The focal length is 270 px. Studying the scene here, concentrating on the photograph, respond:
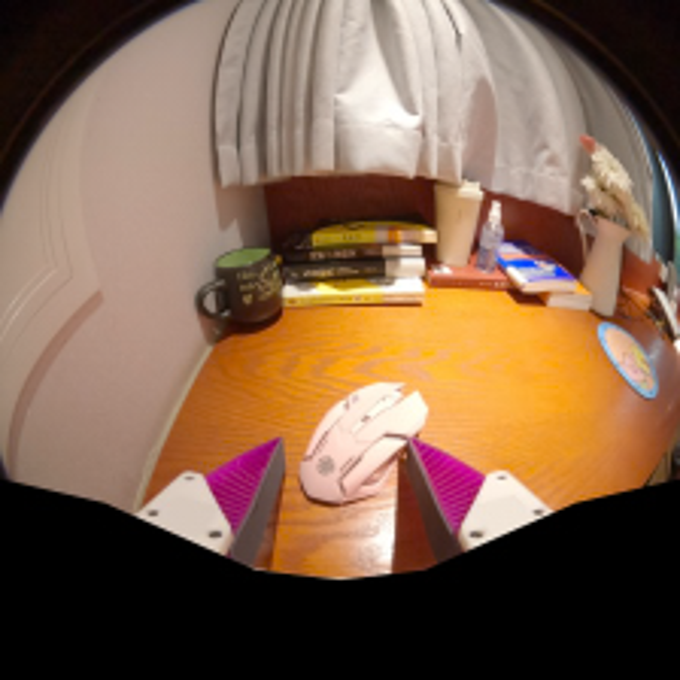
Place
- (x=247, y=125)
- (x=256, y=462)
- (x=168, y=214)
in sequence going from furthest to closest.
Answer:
1. (x=247, y=125)
2. (x=168, y=214)
3. (x=256, y=462)

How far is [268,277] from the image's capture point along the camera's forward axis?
32.4cm

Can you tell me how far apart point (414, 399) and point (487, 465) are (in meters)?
0.092

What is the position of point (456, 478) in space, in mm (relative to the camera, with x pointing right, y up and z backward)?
(54, -64, -102)

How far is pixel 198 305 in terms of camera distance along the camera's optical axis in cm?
29.5

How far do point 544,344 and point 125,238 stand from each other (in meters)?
0.513

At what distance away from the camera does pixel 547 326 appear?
32.9cm

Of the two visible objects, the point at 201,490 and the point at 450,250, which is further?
the point at 450,250

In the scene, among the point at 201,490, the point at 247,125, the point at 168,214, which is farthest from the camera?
the point at 247,125

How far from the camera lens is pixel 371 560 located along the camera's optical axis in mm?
133

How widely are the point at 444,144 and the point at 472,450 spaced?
38.5 cm

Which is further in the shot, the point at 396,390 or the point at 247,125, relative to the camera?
the point at 247,125

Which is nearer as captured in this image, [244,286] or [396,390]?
[396,390]

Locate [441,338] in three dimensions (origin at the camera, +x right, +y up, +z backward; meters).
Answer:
(0.129, 0.001, -0.322)

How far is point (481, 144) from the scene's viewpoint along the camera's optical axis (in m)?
0.323

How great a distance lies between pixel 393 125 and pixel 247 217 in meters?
0.302

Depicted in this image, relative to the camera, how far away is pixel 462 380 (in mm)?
263

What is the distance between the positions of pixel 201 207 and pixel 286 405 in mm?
272

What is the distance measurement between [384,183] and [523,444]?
50.6cm

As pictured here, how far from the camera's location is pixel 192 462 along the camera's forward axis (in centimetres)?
19.8

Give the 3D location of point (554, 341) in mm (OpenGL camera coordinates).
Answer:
(320, -4, -300)

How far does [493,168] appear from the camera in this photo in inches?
14.30

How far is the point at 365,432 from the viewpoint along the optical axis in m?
0.191
